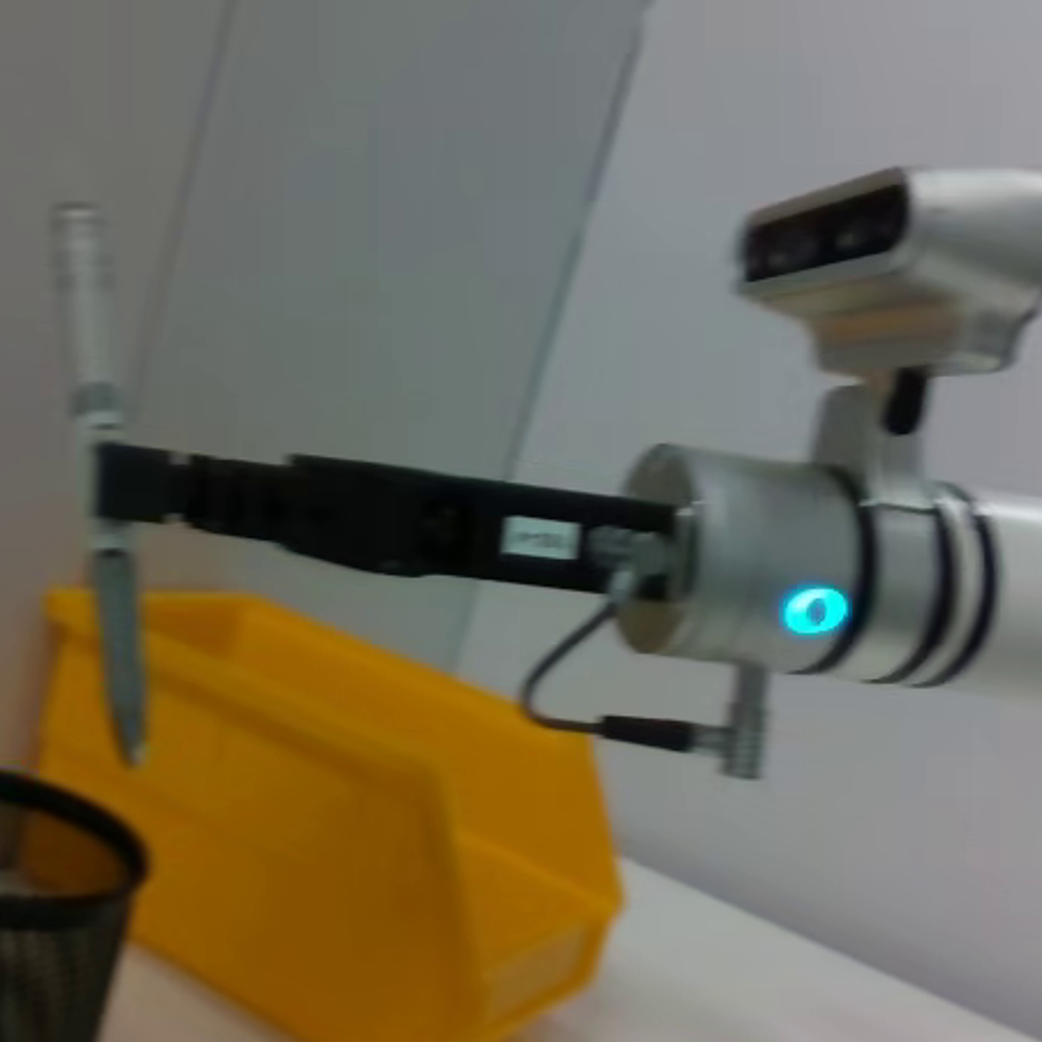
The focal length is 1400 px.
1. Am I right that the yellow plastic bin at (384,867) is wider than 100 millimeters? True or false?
true
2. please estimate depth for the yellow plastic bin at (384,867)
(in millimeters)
477
